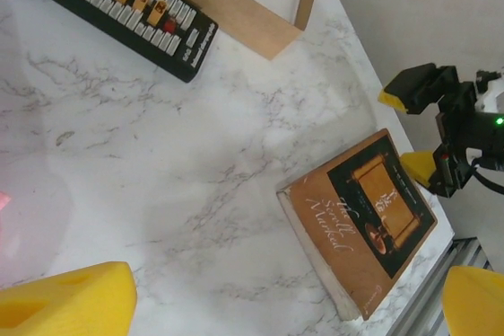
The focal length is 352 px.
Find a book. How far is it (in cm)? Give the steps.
Pixel: (359, 220)
Edge pixels: (329, 162), (396, 281)
Size in the image = √((396 − 329)² + (281 − 162)²) = 137 px
Real size ≈ 14.7 cm
Distance from the camera = focal length × real size ÷ size in the image = 352 × 14.7 ÷ 137 = 37.8 cm
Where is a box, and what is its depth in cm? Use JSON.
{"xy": [255, 18], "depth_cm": 33.5}
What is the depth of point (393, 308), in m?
0.40
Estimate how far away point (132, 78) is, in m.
0.29
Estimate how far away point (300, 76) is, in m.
0.41
